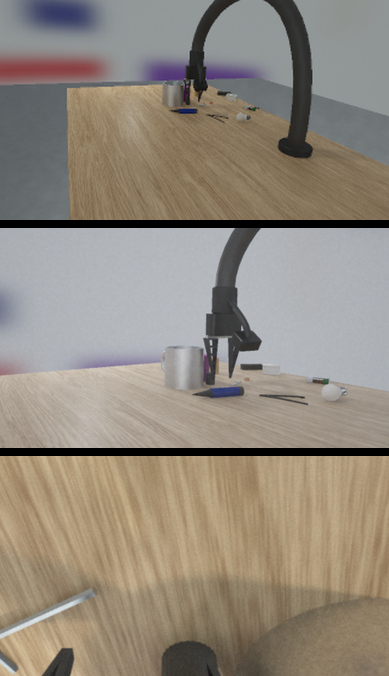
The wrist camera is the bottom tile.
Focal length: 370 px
the hex key @ [26, 622] distance to camera: 129mm.
the spot at [157, 624] or the spot at [214, 480] in front: The spot at [214, 480].
lens-to-spot at [321, 602] distance: 134mm.
the spot at [212, 507] range from camera: 110mm.
depth to the spot at [21, 510]: 106mm.
estimated depth of the spot at [234, 607]: 133mm.
the spot at [167, 480] camera range: 104mm.
